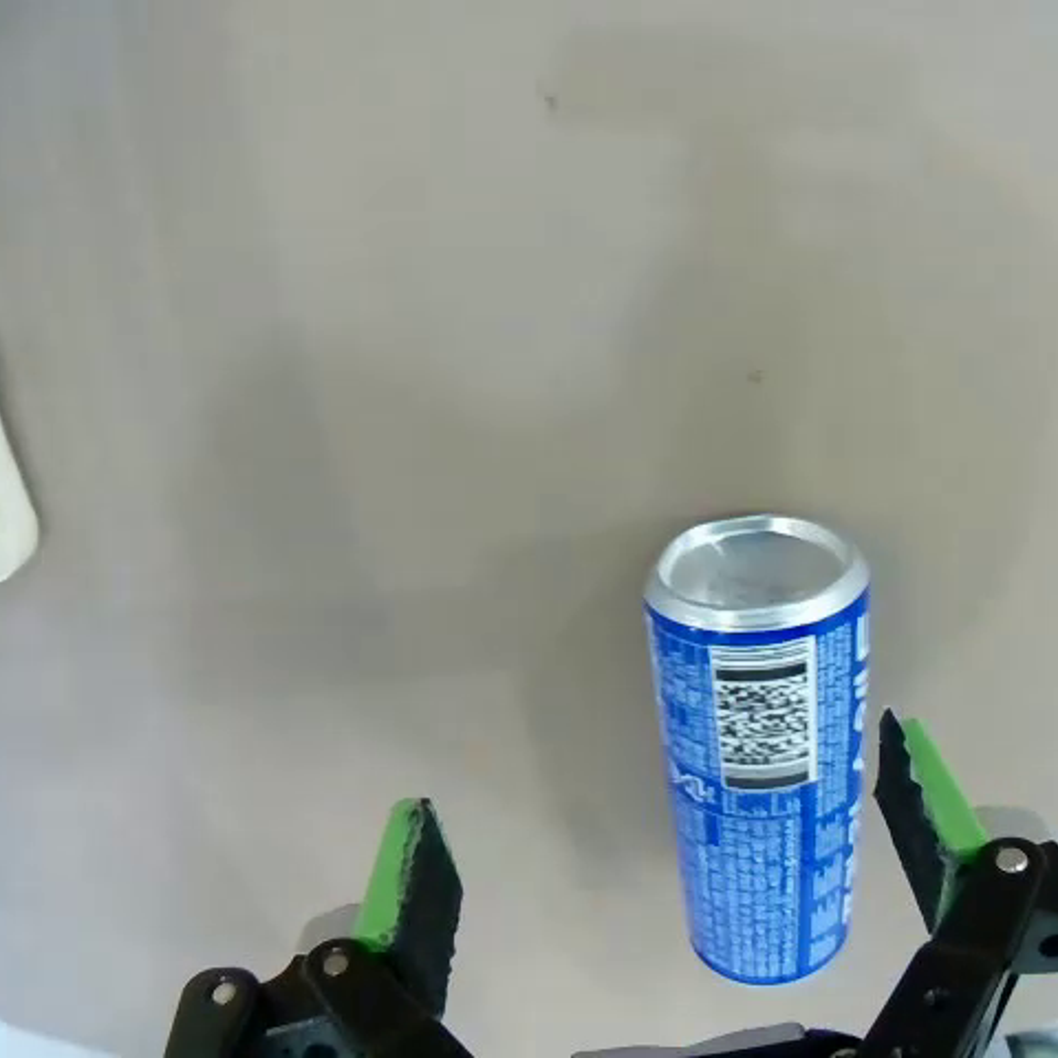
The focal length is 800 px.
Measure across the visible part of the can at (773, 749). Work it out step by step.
Physical size ≈ 4.8 cm
Endpoints: (664, 749), (860, 749)
Size in the image = 860 − 664 = 196 px
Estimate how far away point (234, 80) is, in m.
0.160
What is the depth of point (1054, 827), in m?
0.249
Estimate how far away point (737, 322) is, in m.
0.182
